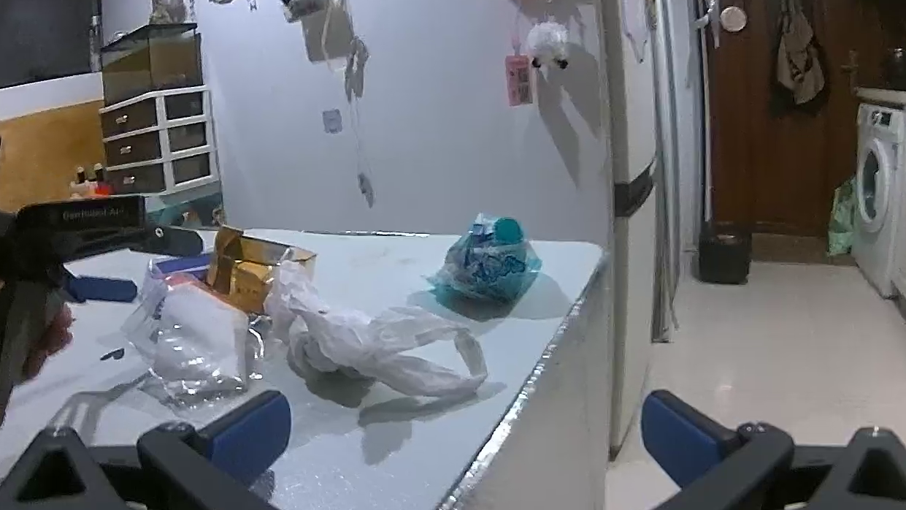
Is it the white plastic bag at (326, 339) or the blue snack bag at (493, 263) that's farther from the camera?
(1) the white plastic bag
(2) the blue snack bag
(2) the blue snack bag
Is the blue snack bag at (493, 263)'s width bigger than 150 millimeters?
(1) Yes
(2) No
(2) No
